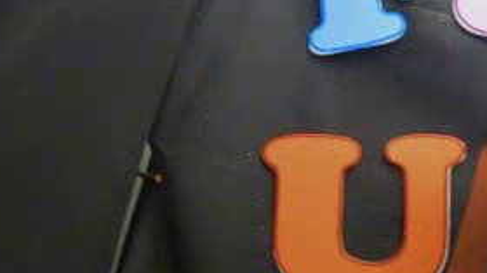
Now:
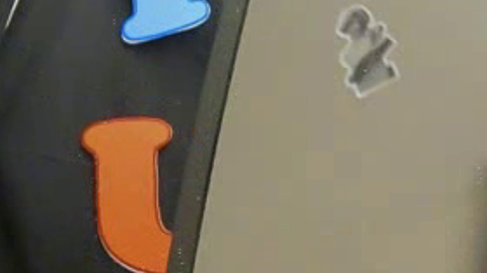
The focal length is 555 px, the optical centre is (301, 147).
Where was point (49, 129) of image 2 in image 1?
[226, 139]
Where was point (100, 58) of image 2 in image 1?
[283, 68]
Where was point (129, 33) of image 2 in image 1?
[317, 44]
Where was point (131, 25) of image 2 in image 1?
[319, 35]
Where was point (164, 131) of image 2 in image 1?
[352, 150]
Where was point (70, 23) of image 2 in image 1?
[251, 28]
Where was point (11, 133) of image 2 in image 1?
[185, 140]
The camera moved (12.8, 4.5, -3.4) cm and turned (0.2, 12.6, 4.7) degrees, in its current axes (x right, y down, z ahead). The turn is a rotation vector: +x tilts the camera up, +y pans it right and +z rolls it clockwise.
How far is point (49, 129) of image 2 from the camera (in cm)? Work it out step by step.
Same point in image 1: (226, 139)
Lens distortion: too large to triangulate
Depth by eye ≈ 95.2 cm
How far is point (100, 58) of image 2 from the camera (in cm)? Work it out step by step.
Same point in image 1: (283, 68)
Lens distortion: too large to triangulate
Depth by eye ≈ 100.7 cm
